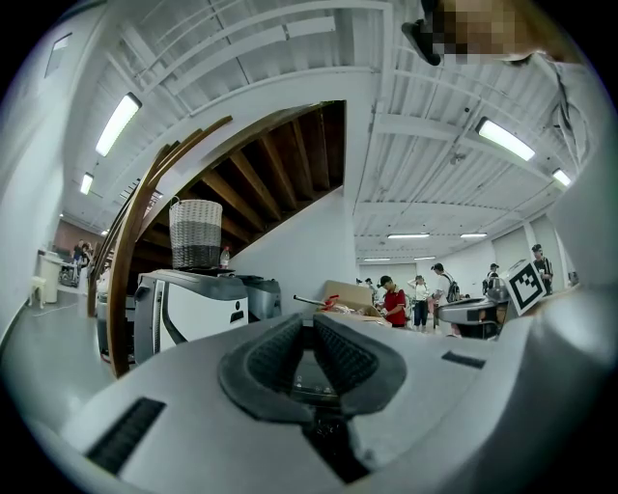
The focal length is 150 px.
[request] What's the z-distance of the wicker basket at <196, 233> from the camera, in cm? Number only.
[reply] 77.6
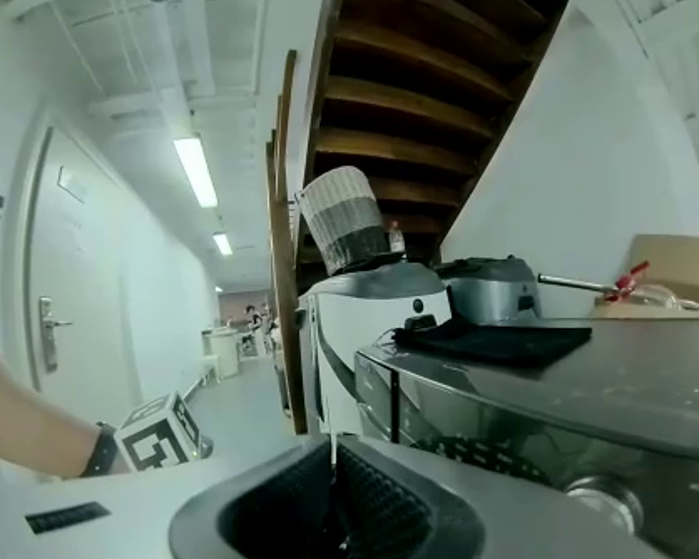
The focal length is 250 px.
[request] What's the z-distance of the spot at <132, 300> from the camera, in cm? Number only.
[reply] 160.0
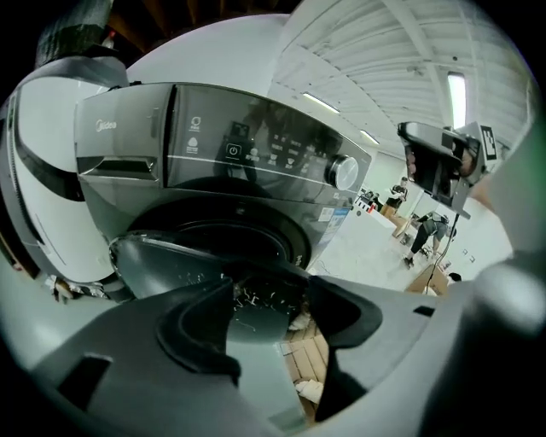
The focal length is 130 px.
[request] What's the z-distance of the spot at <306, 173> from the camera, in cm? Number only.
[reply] 20.5
